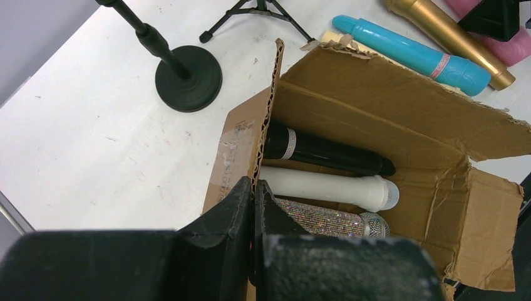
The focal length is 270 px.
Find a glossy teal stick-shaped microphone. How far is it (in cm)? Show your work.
Pixel: (452, 70)
Endpoints: (334, 18), (486, 85)
Size in the image = √((486 - 334)² + (85 - 18)²) = 166 px
Actual size ≈ 23.5 cm
Depth = focal length · actual size / size in the image = 270 · 23.5 / 166 = 38.2 cm
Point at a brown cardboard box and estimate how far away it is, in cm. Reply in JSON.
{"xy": [347, 97], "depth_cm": 20.1}
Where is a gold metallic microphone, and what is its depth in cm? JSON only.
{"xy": [421, 12], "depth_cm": 39.5}
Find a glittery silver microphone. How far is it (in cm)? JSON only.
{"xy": [325, 222], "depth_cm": 32.2}
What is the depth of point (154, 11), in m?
0.465
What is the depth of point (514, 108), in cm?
40.1
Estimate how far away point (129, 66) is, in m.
0.459
